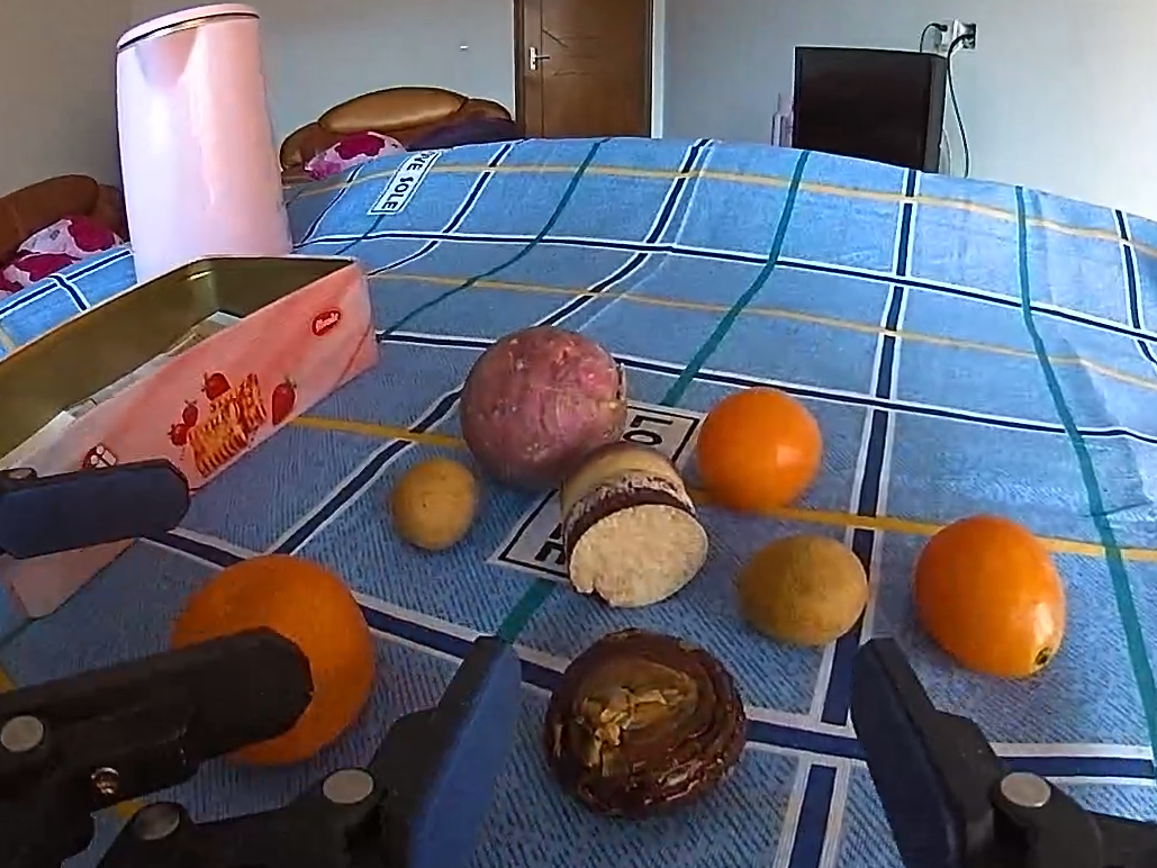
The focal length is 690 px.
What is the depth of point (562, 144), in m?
0.49
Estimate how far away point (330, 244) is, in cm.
47.1
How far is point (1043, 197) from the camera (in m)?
0.40
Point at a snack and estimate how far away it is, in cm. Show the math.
Pixel: (638, 542)
Edges: (592, 455), (658, 600)
Size in pixels = √((658 − 592)² + (600 − 455)²) = 159 px
True size ≈ 3.9 cm
Distance = focal length × true size ÷ size in pixels = 690 × 3.9 ÷ 159 = 16.9 cm
